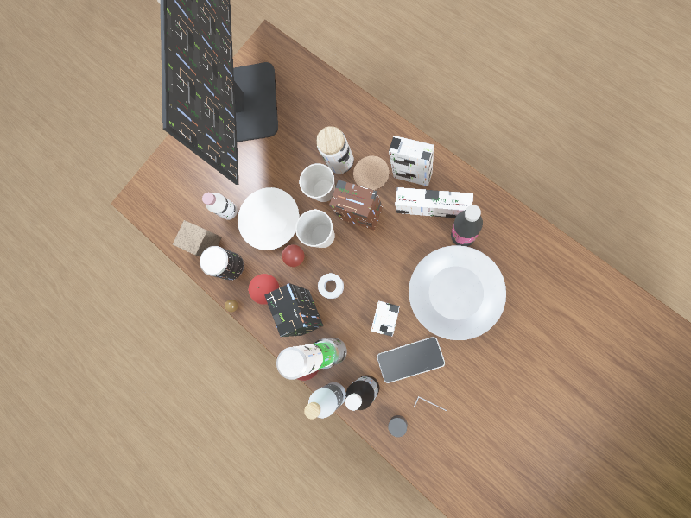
Operator: Depth to the can at pixel (299, 361), please.
Robot: 772 mm.
Operator: Is the plate at pixel (268, 218) or the spot at pixel (464, 135) the nearer one?
Robot: The plate at pixel (268, 218) is closer.
Operator: whether the spot at pixel (467, 325) is farther from the viewer than the spot at pixel (236, 47)
(Y/N)
Robot: N
Operator: For my depth test, please say which of the spot at pixel (327, 208) and the spot at pixel (517, 452) is the farther object.
Robot: The spot at pixel (327, 208) is deeper.
Operator: I'd like the distance from the camera to the spot at pixel (474, 286).
Robot: Roughly 1117 mm.
Operator: Determine the distance from the plate at pixel (268, 218) to the can at pixel (299, 361).
Robot: About 551 mm.
Operator: From this vantage point, how far off is the spot at pixel (390, 322)?
Robot: Roughly 1111 mm from the viewpoint.
